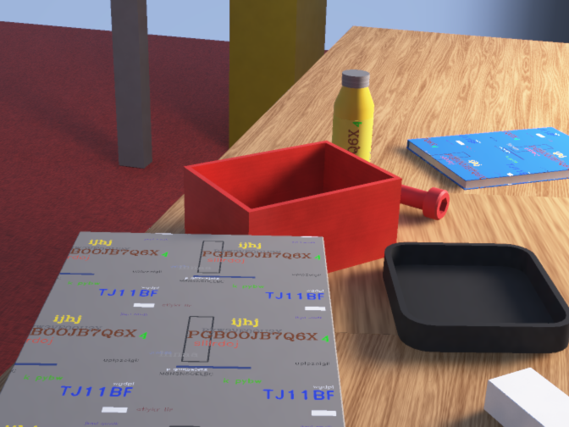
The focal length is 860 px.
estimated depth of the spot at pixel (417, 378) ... 24.0 inches
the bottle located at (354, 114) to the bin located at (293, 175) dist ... 5.3 inches
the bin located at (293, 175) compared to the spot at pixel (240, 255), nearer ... the spot at pixel (240, 255)
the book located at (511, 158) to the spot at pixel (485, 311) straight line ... 14.2 inches
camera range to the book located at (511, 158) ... 39.7 inches
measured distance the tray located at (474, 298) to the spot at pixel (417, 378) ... 5.1 inches
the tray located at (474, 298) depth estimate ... 28.0 inches
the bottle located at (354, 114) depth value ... 36.7 inches
